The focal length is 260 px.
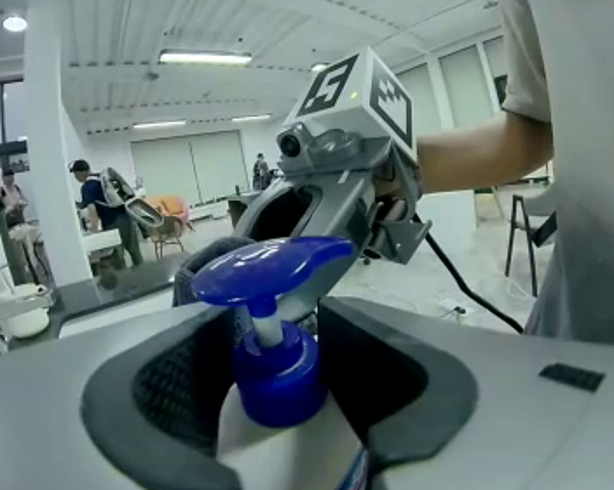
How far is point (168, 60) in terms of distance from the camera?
2080 mm

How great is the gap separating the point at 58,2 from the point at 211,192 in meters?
3.72

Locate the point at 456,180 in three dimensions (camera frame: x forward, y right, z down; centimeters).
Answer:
(24.9, 15.3, -5.8)

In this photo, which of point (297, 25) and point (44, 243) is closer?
point (44, 243)

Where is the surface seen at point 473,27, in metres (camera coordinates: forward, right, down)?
(3.052, 2.956, -3.345)

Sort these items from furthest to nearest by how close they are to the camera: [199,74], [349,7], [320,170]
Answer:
[199,74], [349,7], [320,170]

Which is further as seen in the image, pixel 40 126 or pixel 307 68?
pixel 307 68

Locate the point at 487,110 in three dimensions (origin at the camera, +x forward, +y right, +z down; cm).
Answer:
(367.8, 316.1, -205.9)

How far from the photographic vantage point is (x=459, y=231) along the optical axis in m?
2.55

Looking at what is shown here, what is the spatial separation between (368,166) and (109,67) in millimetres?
3922

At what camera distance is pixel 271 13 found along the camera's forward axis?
2170mm

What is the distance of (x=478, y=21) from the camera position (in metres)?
2.87

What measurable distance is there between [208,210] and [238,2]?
342.1 cm

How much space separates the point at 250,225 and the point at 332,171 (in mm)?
73

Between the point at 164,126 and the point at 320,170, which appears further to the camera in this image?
the point at 164,126

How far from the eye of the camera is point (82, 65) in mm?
1977

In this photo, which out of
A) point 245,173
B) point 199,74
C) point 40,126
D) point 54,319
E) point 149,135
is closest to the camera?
point 54,319

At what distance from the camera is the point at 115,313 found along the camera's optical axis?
20.19 inches

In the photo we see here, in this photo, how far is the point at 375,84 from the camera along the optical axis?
147mm

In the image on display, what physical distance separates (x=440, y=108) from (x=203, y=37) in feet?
13.60

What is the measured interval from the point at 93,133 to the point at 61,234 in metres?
3.40

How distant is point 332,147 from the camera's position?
16.5cm

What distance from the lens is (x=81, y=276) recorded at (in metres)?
1.46
